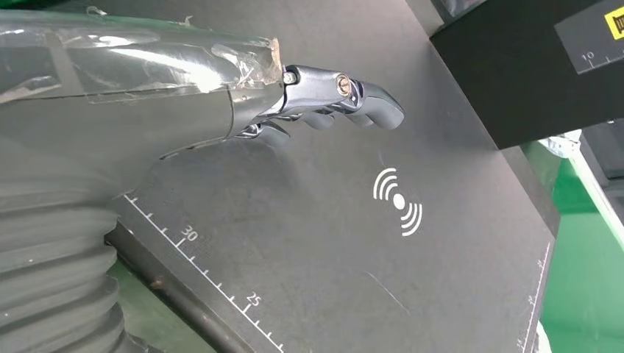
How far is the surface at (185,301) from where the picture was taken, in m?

0.143

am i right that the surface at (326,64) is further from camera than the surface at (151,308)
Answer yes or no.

Yes

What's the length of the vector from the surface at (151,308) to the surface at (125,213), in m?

0.044

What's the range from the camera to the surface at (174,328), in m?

0.144

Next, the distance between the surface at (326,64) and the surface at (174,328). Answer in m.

0.182

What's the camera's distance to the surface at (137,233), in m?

0.136

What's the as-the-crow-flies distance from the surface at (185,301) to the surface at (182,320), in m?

0.009

